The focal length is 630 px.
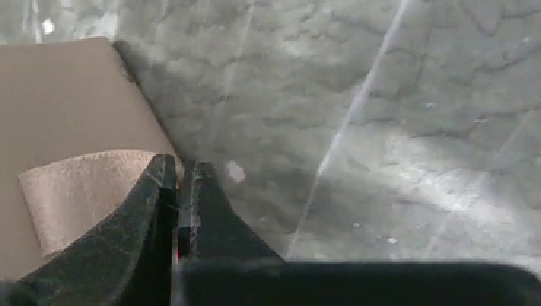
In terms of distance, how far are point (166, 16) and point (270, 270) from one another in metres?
0.175

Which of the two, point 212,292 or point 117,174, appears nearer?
point 212,292

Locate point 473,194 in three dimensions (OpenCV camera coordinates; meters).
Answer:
(0.045, 0.009, 0.148)

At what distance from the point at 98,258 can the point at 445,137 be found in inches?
3.54

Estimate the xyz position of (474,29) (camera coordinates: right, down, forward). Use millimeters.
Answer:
(42, -26, 134)

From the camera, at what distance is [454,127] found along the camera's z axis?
0.145m

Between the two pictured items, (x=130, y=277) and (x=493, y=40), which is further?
(x=493, y=40)

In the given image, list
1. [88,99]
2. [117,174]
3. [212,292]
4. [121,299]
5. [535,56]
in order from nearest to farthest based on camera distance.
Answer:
[212,292] → [121,299] → [535,56] → [117,174] → [88,99]

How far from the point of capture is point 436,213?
0.156 metres

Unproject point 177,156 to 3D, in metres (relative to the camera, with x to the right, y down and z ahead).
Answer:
(-0.033, 0.001, 0.218)

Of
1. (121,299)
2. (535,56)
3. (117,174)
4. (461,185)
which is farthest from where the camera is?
(117,174)

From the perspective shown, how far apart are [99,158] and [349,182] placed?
0.067 meters

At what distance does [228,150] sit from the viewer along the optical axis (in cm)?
20.0

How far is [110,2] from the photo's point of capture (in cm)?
21.8

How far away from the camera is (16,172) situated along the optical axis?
0.556ft

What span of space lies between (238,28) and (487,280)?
15.2 cm

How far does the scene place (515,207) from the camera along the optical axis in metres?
0.142

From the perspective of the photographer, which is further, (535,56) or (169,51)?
(169,51)

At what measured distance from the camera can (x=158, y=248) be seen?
89 millimetres

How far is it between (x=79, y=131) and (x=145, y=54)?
0.130ft

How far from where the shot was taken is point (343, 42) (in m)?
0.157

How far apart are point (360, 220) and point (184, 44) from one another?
7.7 centimetres

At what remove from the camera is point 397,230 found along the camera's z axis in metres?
0.165
